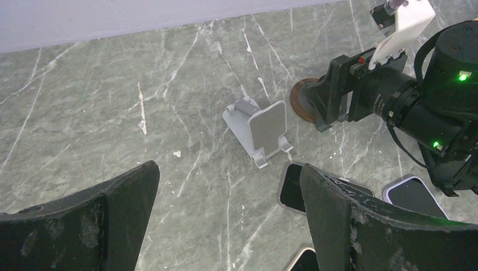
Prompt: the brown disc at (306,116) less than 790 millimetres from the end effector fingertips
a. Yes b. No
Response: a

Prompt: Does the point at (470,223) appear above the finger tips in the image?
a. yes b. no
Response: b

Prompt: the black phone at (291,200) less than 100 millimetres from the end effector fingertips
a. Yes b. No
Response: b

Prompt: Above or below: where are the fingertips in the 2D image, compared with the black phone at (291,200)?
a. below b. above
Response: b

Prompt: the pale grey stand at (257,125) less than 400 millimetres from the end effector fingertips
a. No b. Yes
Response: b

